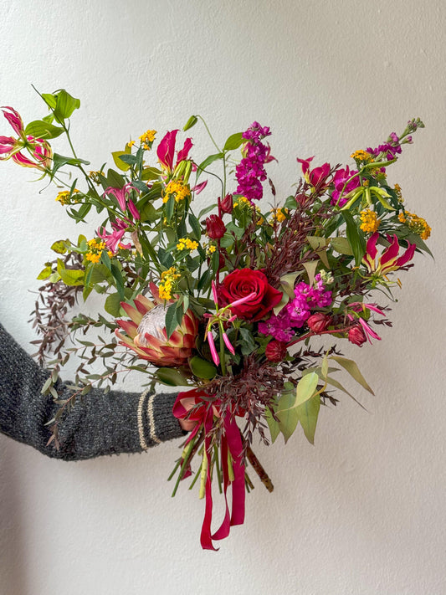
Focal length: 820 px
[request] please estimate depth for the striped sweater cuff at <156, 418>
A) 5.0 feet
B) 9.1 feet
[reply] A)
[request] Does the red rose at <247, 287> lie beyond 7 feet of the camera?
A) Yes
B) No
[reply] B)
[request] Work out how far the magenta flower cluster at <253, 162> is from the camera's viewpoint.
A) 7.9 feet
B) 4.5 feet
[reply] B)
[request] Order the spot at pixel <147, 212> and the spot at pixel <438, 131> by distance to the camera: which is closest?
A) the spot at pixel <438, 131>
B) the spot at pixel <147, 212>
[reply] B)
